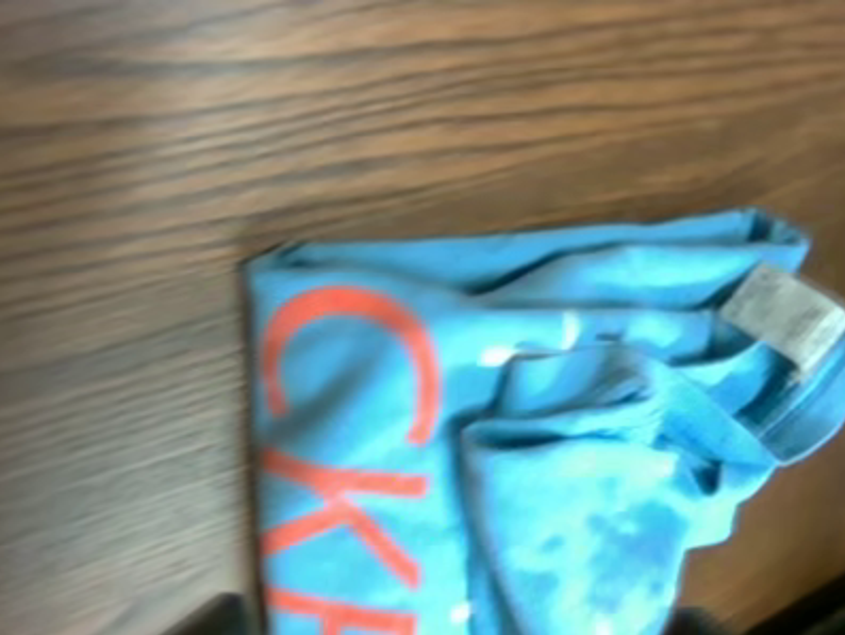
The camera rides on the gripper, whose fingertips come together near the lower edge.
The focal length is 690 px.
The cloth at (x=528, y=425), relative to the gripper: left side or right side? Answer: The lateral correction needed for the cloth at (x=528, y=425) is to the right.
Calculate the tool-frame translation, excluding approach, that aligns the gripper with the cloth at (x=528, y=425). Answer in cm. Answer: The alignment correction needed for the cloth at (x=528, y=425) in the gripper's own frame is 2.0 cm right and 2.7 cm down.
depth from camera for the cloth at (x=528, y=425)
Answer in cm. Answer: The depth of the cloth at (x=528, y=425) is 20.1 cm.
